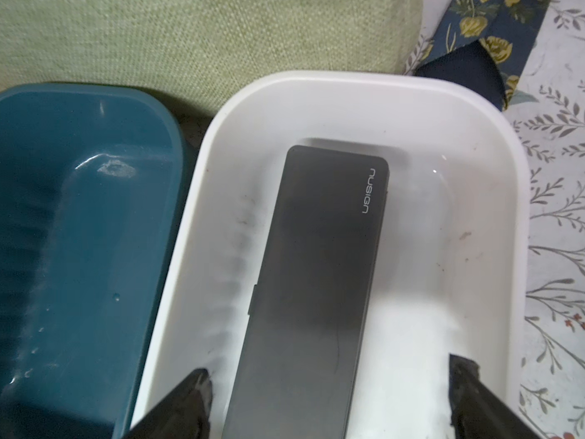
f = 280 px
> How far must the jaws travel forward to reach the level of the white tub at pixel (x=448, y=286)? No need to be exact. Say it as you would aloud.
eight centimetres
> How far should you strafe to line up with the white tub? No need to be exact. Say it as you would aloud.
eight centimetres right
